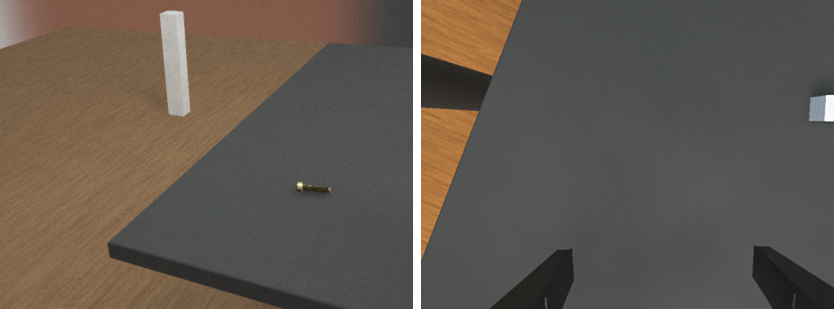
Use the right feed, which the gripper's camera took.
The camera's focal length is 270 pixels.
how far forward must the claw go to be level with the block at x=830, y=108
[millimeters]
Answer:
About 116 millimeters.
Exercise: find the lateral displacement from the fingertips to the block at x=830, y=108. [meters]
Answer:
0.151 meters right.
